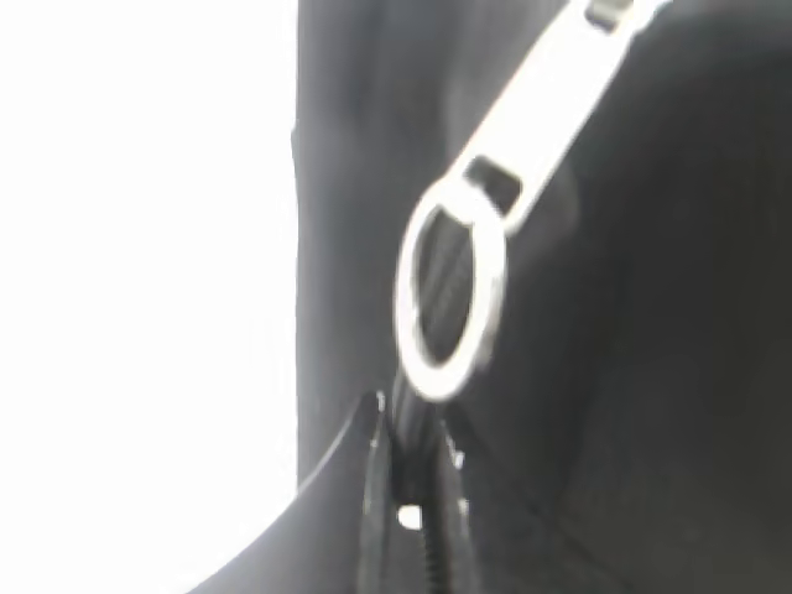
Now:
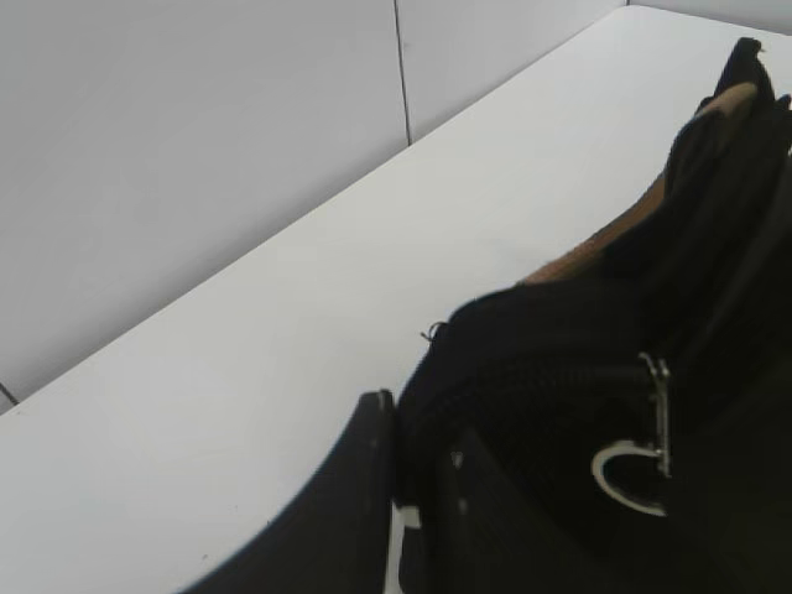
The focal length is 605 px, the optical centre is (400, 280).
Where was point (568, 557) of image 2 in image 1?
on the gripper
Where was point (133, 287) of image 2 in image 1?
out of view
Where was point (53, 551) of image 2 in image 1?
out of view
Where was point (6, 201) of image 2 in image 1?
out of view
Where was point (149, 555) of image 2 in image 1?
out of view
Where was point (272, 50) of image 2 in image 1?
out of view
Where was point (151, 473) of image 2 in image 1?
out of view
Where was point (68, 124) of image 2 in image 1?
out of view
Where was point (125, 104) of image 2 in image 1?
out of view
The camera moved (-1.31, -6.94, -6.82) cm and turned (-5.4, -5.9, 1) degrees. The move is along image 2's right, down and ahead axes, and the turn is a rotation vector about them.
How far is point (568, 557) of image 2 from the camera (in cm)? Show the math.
In image 1: it moves with the camera, so can't triangulate
Estimated depth ≈ 6.8 cm
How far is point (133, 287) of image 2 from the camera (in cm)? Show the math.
In image 1: out of view, so can't triangulate
Estimated depth ≈ 47.1 cm
